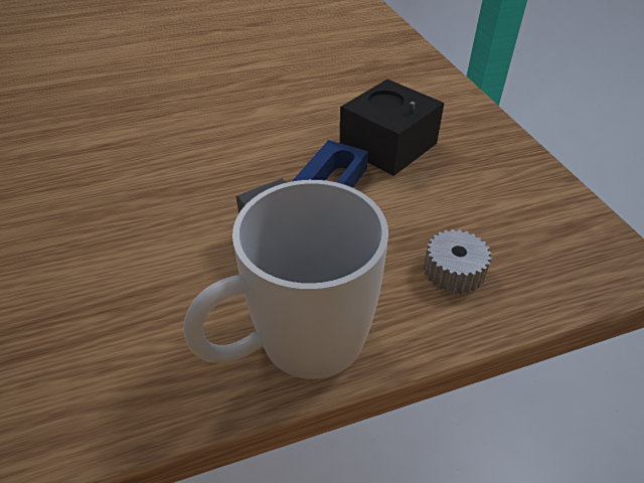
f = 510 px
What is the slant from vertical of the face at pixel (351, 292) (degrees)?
0
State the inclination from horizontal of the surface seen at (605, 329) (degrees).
90
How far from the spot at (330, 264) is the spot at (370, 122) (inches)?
6
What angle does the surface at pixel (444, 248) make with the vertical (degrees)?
90
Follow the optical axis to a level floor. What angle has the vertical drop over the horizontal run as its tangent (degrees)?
46
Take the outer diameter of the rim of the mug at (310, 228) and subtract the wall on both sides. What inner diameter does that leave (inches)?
3
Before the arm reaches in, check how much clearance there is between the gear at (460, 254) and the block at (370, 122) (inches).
4
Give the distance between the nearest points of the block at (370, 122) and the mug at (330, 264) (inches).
5
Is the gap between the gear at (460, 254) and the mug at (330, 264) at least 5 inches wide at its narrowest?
No.
